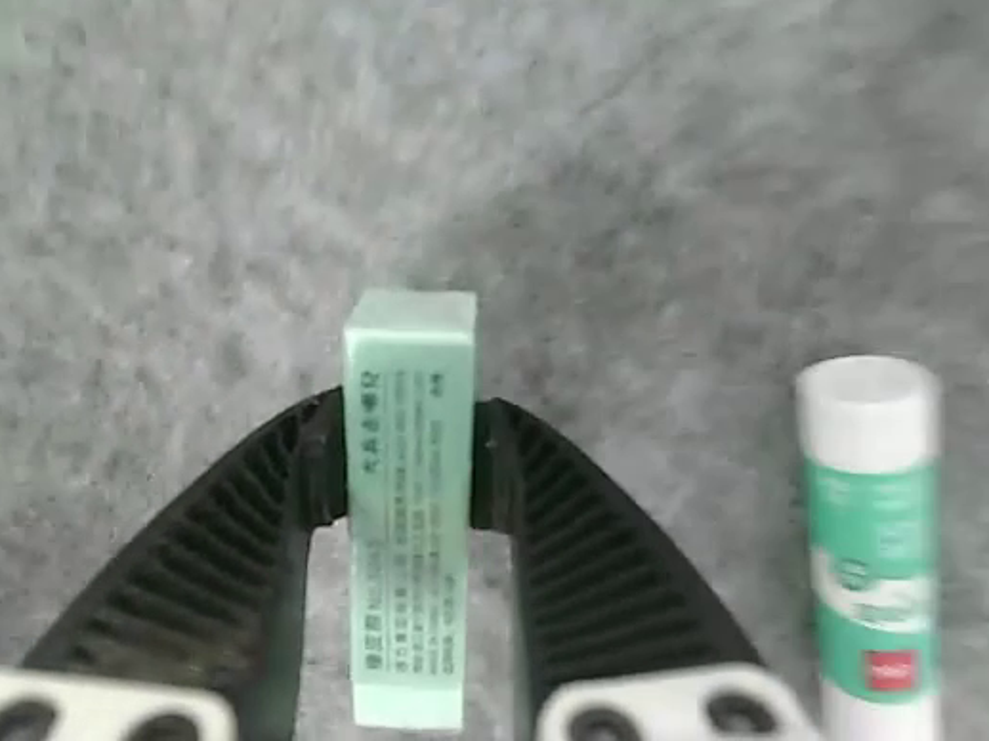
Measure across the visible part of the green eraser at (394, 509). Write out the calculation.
Physical size: about 1.7 cm
Edges: (350, 508), (468, 511)
Apparent size = sqrt((468 - 350)^2 + (511 - 508)^2) = 118 px
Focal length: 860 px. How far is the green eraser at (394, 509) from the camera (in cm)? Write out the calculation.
Distance from the camera = focal length * physical size / apparent size = 860 * 1.7 / 118 = 12.4 cm
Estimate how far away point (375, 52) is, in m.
0.14
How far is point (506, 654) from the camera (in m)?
0.17
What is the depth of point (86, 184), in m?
0.14
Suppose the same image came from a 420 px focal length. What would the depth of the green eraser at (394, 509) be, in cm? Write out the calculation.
Distance from the camera = focal length * physical size / apparent size = 420 * 1.7 / 118 = 6.1 cm
